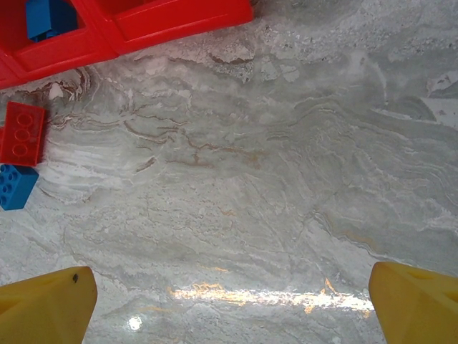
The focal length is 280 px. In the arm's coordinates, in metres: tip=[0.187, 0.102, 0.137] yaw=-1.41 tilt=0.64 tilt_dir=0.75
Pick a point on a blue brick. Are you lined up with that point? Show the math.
Blue brick: at (18, 179)
Spot straight below the gripper: (296, 230)
Offset right in the picture ≈ -0.286 m
Offset up in the picture ≈ 0.047 m
Picture right, in the arm's axes = (cos(yaw), sin(yaw)) = (cos(-1.41), sin(-1.41)) = (0.160, -0.987)
Picture up, in the arm's axes = (-sin(yaw), cos(yaw)) = (0.987, 0.160)
Move = offset right × picture right + offset up × picture up = -0.286 × (0.160, -0.987) + 0.047 × (0.987, 0.160) = (0.001, 0.290) m
Target = tip + move = (0.187, 0.102) + (0.001, 0.290) = (0.188, 0.392) m
Distance to move = √(0.001² + 0.290²) = 0.290 m
Lined up (within 0.02 m)? 0.290 ≥ 0.02, so no
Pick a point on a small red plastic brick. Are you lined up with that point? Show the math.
Small red plastic brick: at (23, 129)
Spot straight below the gripper: (296, 230)
Offset right in the picture ≈ -0.273 m
Offset up in the picture ≈ 0.099 m
Picture right, in the arm's axes = (cos(yaw), sin(yaw)) = (cos(-1.41), sin(-1.41)) = (0.160, -0.987)
Picture up, in the arm's axes = (-sin(yaw), cos(yaw)) = (0.987, 0.160)
Move = offset right × picture right + offset up × picture up = -0.273 × (0.160, -0.987) + 0.099 × (0.987, 0.160) = (0.054, 0.285) m
Target = tip + move = (0.187, 0.102) + (0.054, 0.285) = (0.241, 0.387) m
Distance to move = √(0.054² + 0.285²) = 0.290 m
Lined up (within 0.02 m)? 0.290 ≥ 0.02, so no
